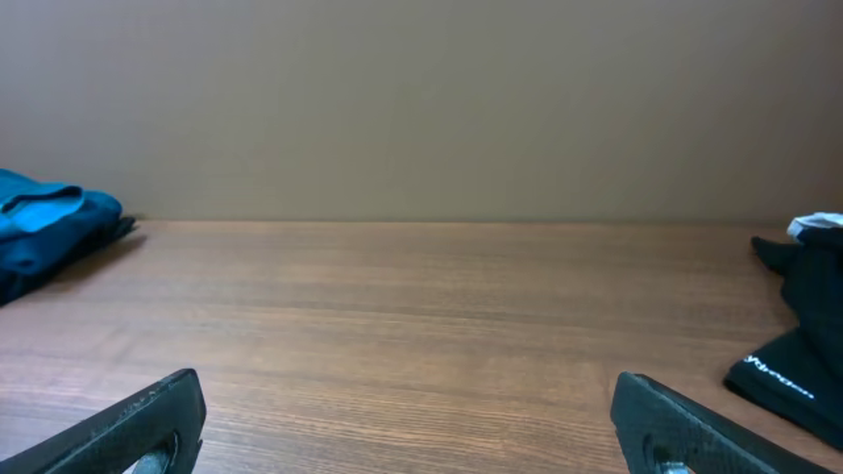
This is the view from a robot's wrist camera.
Input: Is the small white logo at column 751, row 360 less than 20cm away from the gripper tips or not? Answer yes or no.
Output: no
Input: From the camera, how far is the black garment at column 785, row 377 (cm)? A rough figure will do.
Output: 32cm
Input: What's the lateral misalignment of the black garment at column 785, row 377 relative to the jaws (cm)? A rough figure will do.
Output: right: 27cm
